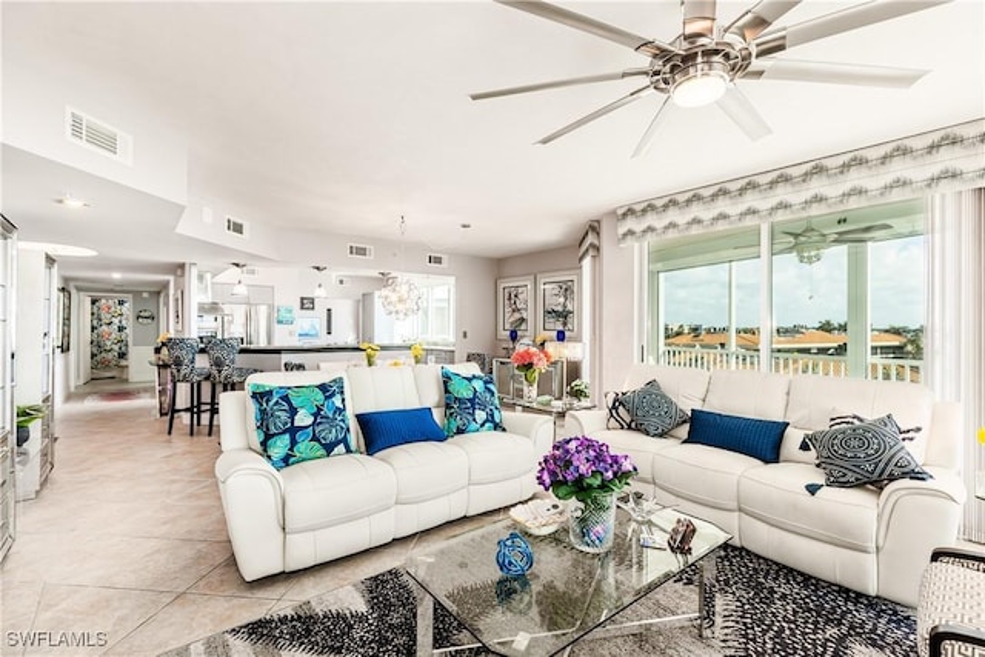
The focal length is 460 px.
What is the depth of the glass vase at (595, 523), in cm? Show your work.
Edges: (596, 495), (596, 553)
Physical span ≈ 24.0 cm
Span in pixels = 553 - 495 = 58 px
Distance = focal length · physical span / span in pixels = 460 · 24.0 / 58 = 190.3 cm
